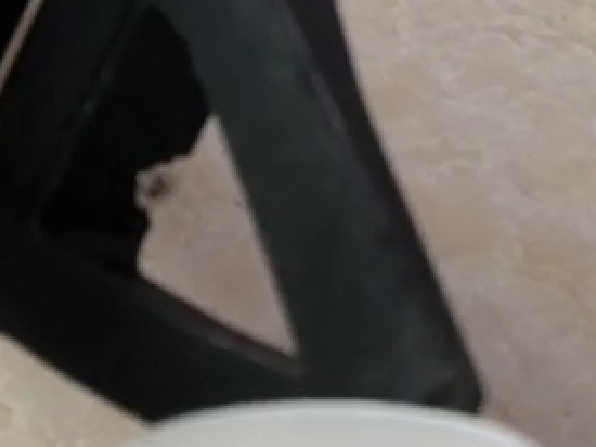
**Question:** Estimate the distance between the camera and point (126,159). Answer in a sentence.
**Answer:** I'd estimate 5.1 inches.

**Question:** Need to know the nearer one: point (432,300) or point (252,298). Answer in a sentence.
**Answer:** It looks like point (432,300) is nearer.

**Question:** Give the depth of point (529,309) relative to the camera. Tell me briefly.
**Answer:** Maybe 18.0 inches.

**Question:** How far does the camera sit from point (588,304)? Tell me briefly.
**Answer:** Somewhere near 18.0 inches.

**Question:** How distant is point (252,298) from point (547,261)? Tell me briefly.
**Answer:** Straight line: 5.1 inches.

